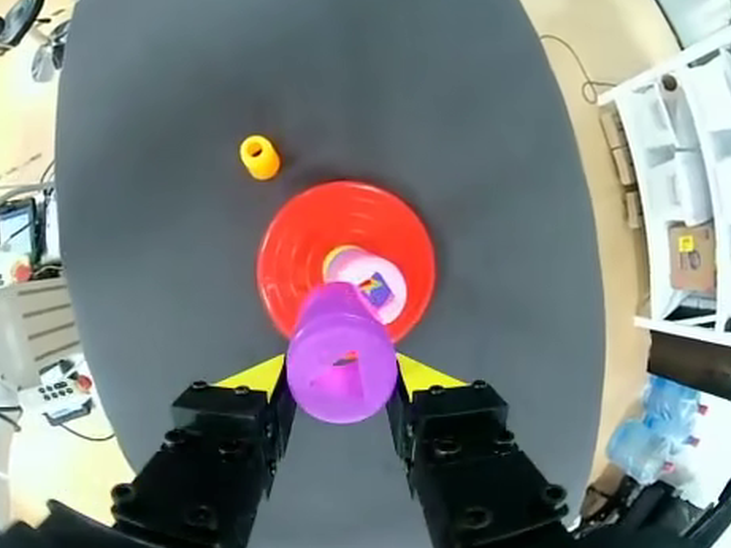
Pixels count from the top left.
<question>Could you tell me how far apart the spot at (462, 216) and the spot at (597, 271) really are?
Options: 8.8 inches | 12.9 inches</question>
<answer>8.8 inches</answer>
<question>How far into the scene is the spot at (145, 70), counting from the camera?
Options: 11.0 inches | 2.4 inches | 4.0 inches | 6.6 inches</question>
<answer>11.0 inches</answer>
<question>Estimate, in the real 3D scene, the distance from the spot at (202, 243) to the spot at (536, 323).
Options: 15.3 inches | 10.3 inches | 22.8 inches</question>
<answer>15.3 inches</answer>
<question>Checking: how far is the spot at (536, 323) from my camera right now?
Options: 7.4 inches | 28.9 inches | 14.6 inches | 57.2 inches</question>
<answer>14.6 inches</answer>
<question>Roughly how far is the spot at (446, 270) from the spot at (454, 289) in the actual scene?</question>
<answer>0.9 inches</answer>
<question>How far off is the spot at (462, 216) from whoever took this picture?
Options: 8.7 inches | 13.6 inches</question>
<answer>13.6 inches</answer>
